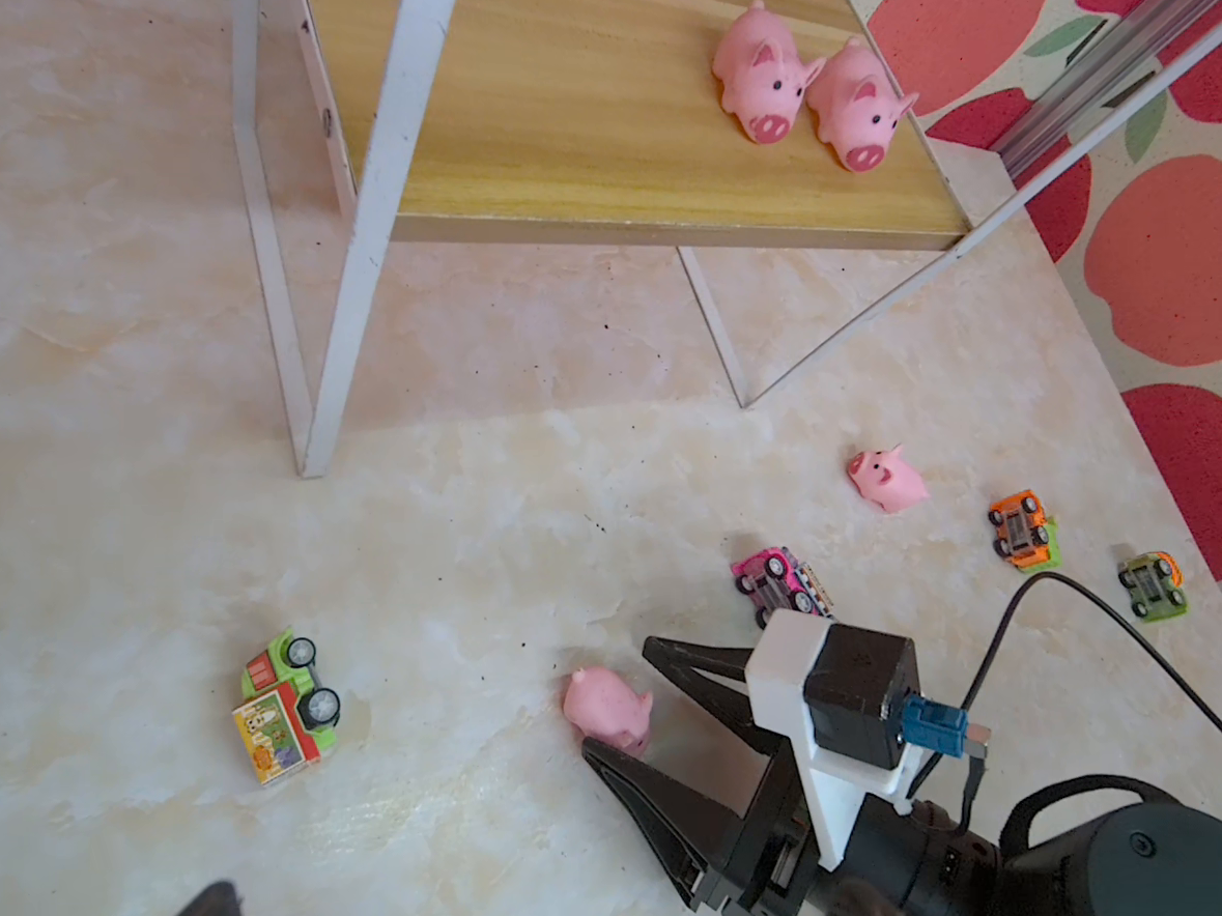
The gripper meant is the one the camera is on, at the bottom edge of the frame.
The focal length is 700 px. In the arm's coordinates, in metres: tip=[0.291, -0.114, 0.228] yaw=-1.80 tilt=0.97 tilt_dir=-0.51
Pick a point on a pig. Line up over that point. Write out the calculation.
Pig: pixel (601, 697)
Spot straight below the gripper: (340, 884)
Offset right in the picture ~ 0.110 m
Offset up in the picture ~ 0.074 m
Picture right, in the arm's axes = (cos(yaw), sin(yaw)) = (cos(-1.80), sin(-1.80)) = (-0.227, -0.974)
Picture up, in the arm's axes = (-sin(yaw), cos(yaw)) = (0.974, -0.227)
Move = offset right * picture right + offset up * picture up = 0.110 * (-0.227, -0.974) + 0.074 * (0.974, -0.227) = (0.047, -0.124) m
Target = tip + move = (0.291, -0.114) + (0.047, -0.124) = (0.338, -0.238) m
Length of the move = sqrt(0.047**2 + (-0.124)**2) = 0.133 m
Lined up before moving (within 0.02 m)? 0.133 >= 0.02, so no
